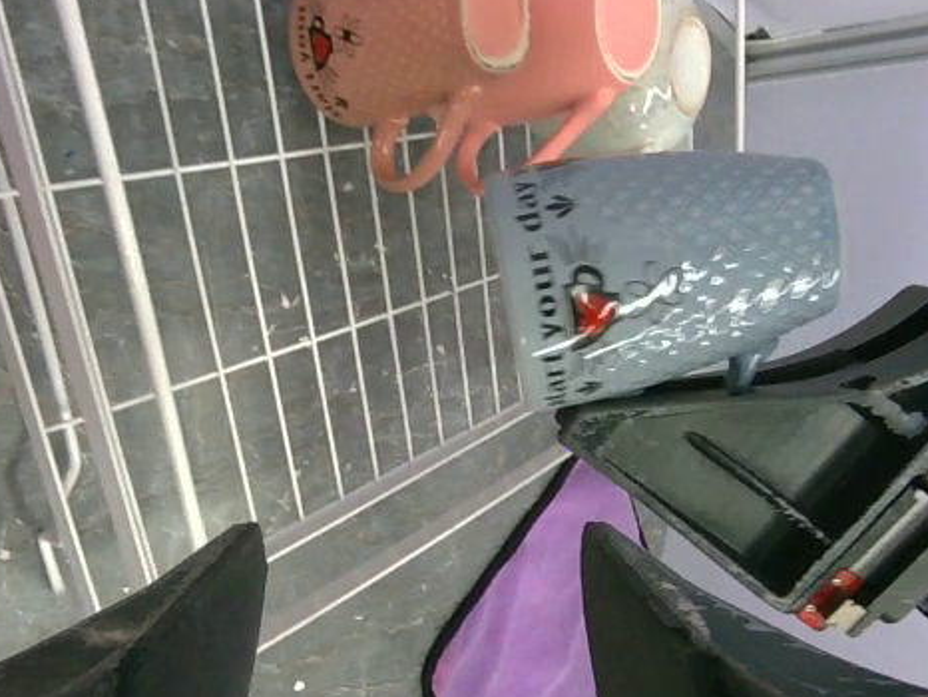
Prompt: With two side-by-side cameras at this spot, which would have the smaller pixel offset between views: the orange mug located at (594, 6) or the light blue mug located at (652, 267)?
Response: the orange mug

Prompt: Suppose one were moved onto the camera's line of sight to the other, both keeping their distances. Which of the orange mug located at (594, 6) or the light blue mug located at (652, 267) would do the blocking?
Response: the light blue mug

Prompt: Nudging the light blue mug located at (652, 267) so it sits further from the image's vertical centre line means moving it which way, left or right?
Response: right

